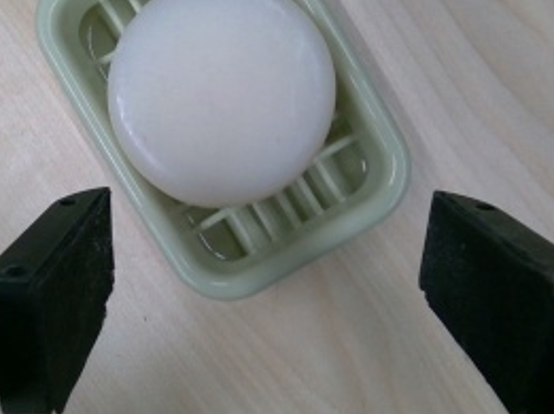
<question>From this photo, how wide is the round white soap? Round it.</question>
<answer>0.06 meters.</answer>
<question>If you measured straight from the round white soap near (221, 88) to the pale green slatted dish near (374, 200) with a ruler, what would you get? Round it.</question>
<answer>0.06 meters.</answer>
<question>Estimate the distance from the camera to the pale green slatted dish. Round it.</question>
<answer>0.15 meters.</answer>
